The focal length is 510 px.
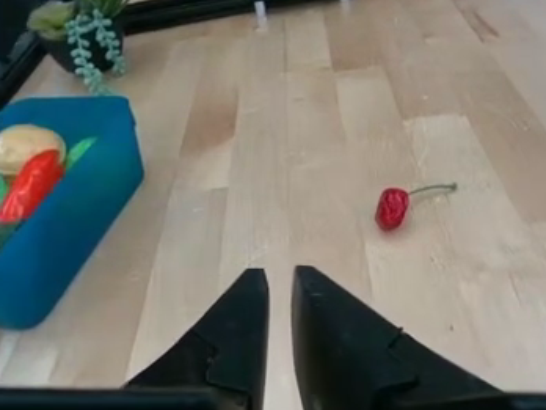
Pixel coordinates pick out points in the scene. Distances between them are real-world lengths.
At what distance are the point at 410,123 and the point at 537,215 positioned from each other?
0.428 feet

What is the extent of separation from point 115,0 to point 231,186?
0.316 metres

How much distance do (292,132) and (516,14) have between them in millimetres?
278

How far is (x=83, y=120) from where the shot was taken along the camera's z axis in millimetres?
405

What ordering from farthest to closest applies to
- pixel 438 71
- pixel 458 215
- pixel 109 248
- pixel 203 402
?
pixel 438 71 > pixel 109 248 > pixel 458 215 > pixel 203 402

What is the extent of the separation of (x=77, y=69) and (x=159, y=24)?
17.3 cm

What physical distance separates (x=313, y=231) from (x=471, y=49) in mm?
273

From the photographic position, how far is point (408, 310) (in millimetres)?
284

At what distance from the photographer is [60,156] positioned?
0.360 metres

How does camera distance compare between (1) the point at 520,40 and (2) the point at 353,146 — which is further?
(1) the point at 520,40

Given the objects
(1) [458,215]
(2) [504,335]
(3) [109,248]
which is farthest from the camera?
(3) [109,248]

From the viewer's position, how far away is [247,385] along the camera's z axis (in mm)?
61

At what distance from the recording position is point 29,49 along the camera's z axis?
668 millimetres

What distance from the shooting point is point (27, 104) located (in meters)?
0.420

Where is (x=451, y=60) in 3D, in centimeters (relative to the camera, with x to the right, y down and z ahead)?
(16.3, -13.3, 48.2)

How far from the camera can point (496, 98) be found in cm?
42.3

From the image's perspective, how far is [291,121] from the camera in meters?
0.449

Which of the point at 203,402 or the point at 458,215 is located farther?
the point at 458,215

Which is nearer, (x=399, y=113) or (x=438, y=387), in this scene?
(x=438, y=387)

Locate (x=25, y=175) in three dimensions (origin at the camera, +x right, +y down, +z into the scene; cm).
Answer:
(-16.6, -2.0, 32.7)

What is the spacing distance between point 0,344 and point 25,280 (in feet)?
0.165

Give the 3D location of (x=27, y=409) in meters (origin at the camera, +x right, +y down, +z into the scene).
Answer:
(-0.017, 0.014, 0.034)

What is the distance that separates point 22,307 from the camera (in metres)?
0.300
